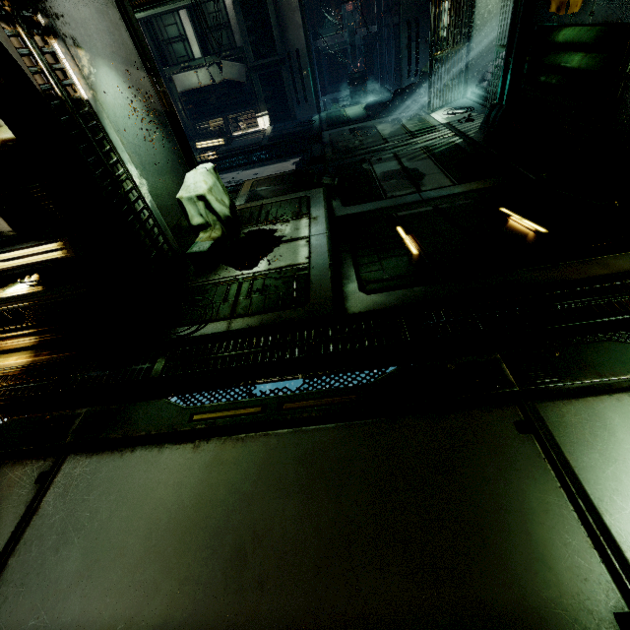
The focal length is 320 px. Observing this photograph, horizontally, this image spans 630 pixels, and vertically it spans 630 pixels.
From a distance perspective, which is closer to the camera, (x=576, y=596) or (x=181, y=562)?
(x=576, y=596)

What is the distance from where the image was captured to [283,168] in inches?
457

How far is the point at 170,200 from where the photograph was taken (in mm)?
4664

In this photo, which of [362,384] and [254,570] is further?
[362,384]

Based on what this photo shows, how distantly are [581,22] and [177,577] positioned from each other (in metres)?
9.31

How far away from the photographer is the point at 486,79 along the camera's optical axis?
33.8ft

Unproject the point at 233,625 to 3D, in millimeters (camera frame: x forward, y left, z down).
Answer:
(1635, 421, 1612)

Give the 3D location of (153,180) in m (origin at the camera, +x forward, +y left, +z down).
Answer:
(4.29, 2.20, -1.83)

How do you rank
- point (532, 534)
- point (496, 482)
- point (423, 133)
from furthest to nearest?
point (423, 133)
point (496, 482)
point (532, 534)

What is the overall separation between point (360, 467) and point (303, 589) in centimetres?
71

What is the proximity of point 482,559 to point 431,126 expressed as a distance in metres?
10.7

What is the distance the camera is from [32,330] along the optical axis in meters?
3.98

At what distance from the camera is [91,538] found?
82.2 inches

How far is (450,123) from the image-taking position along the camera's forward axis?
364 inches

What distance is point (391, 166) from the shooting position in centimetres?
763

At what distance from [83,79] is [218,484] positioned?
163 inches

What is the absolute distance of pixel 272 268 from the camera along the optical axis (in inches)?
161

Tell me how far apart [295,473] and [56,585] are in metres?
1.58

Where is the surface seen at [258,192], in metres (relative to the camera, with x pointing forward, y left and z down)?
(8.16, 1.47, -3.18)

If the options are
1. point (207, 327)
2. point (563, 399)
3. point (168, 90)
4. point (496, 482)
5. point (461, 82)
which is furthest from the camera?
point (168, 90)

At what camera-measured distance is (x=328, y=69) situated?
1597cm

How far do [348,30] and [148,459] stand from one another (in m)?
18.0

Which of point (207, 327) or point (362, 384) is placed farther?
point (207, 327)
